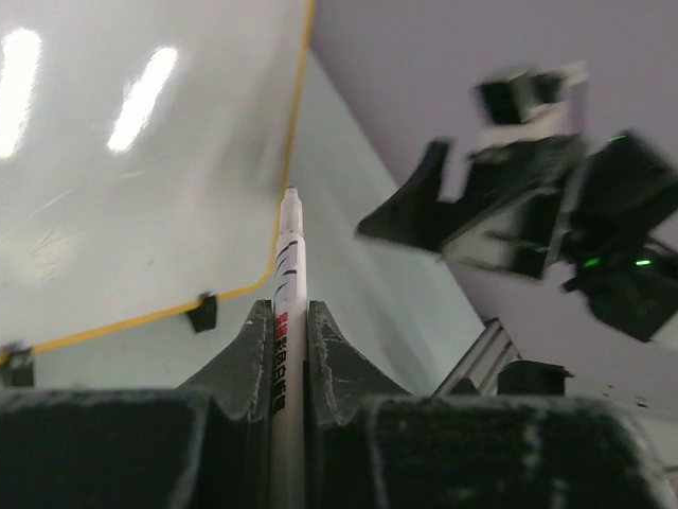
Query: Which sits in front relative to the camera, the white marker at x=288, y=249 or the point at x=348, y=309?
Result: the white marker at x=288, y=249
Query: Depth reading at the point at x=86, y=179 in cm?
Result: around 25.5 cm
Query: Estimate depth: the point at x=522, y=264. Measure in cm.
Result: around 32.2 cm
Query: Estimate the camera's range to the point at x=370, y=485. Measure in cm.
Result: around 3.1 cm
Query: Depth estimate for the point at x=538, y=475, please. Measure in cm.
Result: around 3.2 cm
Query: Which is closest to the camera between the point at x=57, y=86 and the point at x=628, y=126?
Result: the point at x=57, y=86
